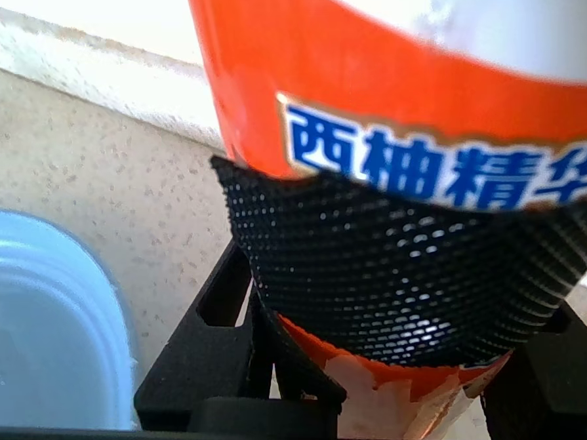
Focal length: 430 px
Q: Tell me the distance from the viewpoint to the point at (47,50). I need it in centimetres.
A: 25.4 cm
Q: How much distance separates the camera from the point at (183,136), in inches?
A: 9.3 in
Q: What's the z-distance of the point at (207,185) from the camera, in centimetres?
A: 21.6 cm
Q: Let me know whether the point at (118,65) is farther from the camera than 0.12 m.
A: yes
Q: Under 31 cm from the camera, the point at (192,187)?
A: yes
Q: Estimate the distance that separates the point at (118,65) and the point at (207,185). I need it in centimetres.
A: 7.9 cm
